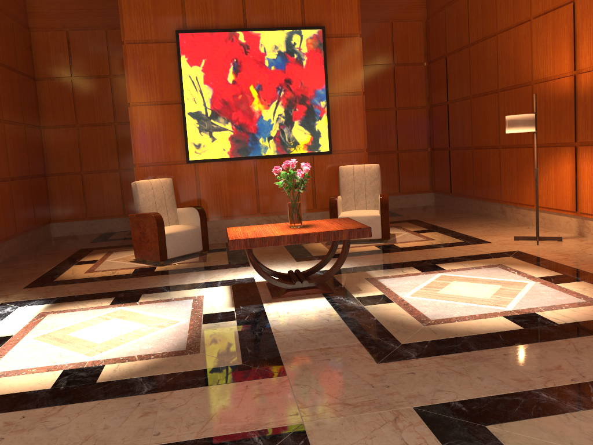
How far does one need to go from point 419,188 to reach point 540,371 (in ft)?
24.1

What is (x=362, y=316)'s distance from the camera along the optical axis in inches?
143

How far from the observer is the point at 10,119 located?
7368 mm

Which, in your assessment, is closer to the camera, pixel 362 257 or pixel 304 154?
pixel 362 257

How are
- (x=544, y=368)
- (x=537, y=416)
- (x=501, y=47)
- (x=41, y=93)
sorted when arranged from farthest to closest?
(x=41, y=93)
(x=501, y=47)
(x=544, y=368)
(x=537, y=416)

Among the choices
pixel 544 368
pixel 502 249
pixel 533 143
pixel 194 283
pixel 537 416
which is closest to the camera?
pixel 537 416

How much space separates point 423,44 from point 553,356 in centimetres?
782

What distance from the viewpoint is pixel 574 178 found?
5925 mm

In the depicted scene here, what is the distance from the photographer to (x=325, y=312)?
3775mm

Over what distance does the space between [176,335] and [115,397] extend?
2.91 feet

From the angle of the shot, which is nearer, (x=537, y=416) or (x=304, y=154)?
(x=537, y=416)

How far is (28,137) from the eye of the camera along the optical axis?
26.3ft

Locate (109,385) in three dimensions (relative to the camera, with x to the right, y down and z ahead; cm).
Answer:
(-101, 99, 277)

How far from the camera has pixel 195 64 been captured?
6773 millimetres

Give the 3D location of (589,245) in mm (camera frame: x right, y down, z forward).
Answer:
(3119, 461, 5456)

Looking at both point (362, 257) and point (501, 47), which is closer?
point (362, 257)

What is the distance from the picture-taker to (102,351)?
328cm

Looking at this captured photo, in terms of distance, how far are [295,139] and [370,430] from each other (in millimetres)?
5242

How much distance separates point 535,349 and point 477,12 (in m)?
6.23

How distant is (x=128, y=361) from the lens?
309cm

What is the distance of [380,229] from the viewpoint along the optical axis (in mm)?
6345

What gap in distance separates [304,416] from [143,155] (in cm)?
522

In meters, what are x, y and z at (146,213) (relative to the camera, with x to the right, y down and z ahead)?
(-1.73, 0.13, 5.92)
